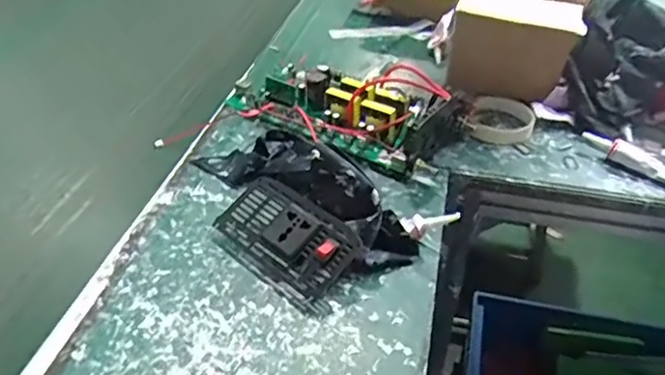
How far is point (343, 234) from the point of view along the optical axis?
1.662 feet

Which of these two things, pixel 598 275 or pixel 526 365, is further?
pixel 598 275

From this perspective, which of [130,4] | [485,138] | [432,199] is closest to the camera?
[432,199]

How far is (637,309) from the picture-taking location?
5.278ft

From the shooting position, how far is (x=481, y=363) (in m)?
1.066

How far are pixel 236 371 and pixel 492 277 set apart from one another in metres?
1.152

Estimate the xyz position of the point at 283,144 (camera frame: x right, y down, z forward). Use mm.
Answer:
(-53, -46, 639)

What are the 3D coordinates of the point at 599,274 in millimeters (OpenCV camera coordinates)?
(716, 232, 1584)

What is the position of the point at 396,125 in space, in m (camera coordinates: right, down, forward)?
(0.070, -0.068, 0.642)

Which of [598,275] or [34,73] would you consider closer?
[598,275]

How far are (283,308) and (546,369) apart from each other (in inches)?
29.57

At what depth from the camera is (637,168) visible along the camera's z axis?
2.116 feet

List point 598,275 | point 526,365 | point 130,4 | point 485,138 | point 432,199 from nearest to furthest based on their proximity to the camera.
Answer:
point 432,199 → point 485,138 → point 526,365 → point 598,275 → point 130,4

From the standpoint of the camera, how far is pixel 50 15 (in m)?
2.360

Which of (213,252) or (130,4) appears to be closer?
(213,252)

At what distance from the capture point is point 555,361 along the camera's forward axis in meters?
1.064

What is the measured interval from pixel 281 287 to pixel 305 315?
36mm

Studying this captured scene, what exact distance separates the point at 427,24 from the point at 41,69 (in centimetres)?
211.7

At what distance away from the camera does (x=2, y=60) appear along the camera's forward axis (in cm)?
245.2

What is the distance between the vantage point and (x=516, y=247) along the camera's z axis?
150.6 cm

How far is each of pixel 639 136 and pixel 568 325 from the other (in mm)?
507

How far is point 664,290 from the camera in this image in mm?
1547

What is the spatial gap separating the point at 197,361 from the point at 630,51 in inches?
25.00
